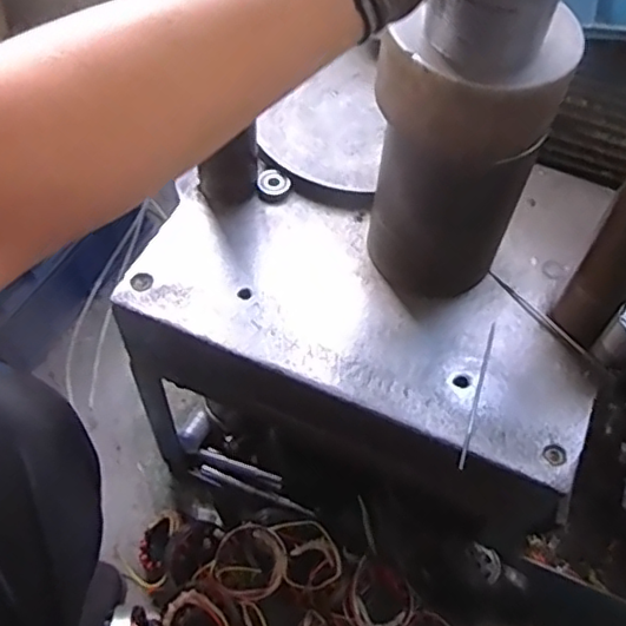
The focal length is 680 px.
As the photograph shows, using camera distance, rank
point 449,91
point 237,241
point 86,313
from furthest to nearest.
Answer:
point 86,313 > point 237,241 > point 449,91

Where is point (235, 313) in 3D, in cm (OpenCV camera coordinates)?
(-7.5, 0.0, 66.4)

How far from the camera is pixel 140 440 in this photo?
3.484 feet

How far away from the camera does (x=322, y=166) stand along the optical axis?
0.744 m

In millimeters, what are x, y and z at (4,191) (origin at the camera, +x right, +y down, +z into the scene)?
(-131, -52, 296)

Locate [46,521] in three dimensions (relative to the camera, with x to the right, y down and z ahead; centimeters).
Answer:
(-21.5, 16.9, 55.3)

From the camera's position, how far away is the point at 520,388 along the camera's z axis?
0.631 m

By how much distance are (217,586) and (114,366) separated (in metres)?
0.426

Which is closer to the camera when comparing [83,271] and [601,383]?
[601,383]

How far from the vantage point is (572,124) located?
2.901 feet

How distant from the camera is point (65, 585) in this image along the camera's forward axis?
57.4cm

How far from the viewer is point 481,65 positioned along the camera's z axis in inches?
19.00

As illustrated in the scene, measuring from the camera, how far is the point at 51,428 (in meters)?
0.551

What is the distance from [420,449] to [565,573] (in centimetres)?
20.9

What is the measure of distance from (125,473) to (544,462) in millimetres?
659

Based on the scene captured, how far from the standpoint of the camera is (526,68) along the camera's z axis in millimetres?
489

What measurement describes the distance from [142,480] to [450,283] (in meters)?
0.596

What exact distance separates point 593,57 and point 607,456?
485 millimetres

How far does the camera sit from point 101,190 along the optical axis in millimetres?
335

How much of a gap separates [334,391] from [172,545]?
0.383 meters

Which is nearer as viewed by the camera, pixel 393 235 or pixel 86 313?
pixel 393 235

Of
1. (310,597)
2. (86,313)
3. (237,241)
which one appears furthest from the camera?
(86,313)

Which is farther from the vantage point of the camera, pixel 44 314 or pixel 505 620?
pixel 44 314
